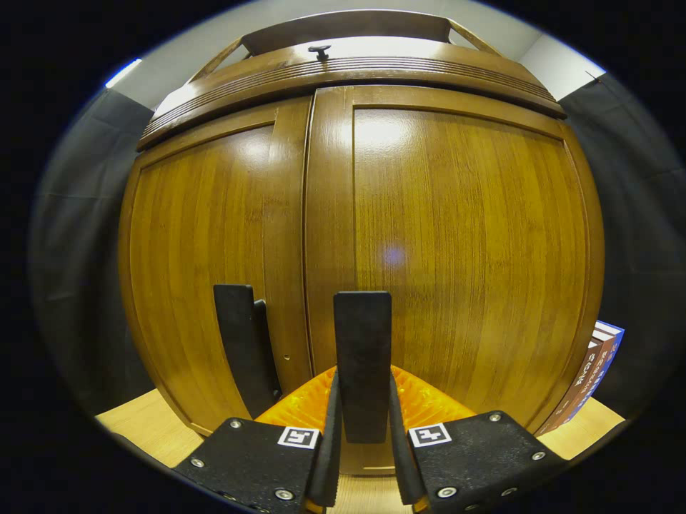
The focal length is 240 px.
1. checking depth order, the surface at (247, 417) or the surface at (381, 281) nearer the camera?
the surface at (381, 281)
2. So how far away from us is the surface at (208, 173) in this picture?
approximately 18.0 cm
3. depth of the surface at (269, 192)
approximately 16.8 cm
